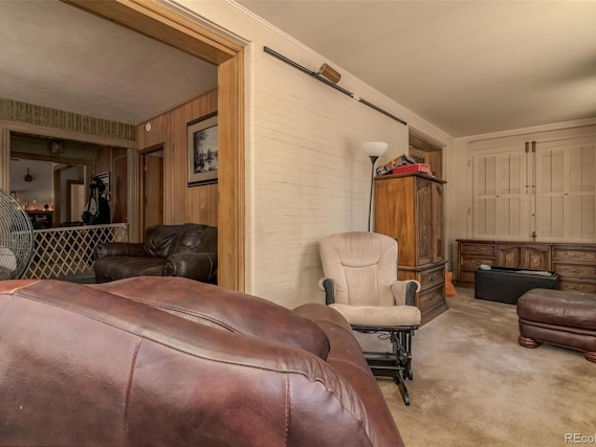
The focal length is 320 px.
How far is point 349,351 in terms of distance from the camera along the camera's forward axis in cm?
95

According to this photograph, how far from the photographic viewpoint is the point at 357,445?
49cm

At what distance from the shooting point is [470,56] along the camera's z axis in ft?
9.26

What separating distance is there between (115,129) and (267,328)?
5530 millimetres

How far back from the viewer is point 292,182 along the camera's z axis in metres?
2.58

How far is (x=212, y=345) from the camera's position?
1.55 ft

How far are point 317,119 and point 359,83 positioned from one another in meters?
0.89

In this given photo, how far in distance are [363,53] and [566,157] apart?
12.7 ft

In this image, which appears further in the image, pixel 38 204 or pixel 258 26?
pixel 38 204

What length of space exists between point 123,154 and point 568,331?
21.1 feet

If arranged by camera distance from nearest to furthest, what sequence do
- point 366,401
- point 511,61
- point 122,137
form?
1. point 366,401
2. point 511,61
3. point 122,137

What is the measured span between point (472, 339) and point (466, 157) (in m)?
3.68

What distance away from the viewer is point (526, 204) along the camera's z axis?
4974 mm

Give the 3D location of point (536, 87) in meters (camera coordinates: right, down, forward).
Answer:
(2.56, -1.46, 3.45)

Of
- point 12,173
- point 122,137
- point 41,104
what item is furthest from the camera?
point 12,173

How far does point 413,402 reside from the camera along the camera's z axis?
1868 mm

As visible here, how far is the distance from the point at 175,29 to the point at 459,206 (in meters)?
5.17

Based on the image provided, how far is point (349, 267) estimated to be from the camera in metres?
2.57

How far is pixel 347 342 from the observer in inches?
40.8

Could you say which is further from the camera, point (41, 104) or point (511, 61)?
point (41, 104)

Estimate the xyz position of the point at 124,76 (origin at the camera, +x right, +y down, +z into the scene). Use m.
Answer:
(-1.87, -1.58, 3.46)

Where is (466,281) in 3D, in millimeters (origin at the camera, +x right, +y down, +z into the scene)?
(2650, 906, 5063)

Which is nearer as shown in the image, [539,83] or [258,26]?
[258,26]
